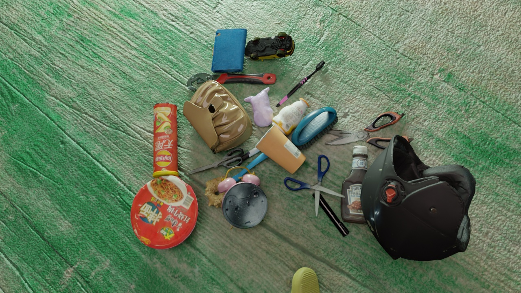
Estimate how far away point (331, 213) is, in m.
0.938
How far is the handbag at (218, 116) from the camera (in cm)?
104.2
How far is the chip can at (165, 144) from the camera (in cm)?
107.1
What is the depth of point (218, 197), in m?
0.991
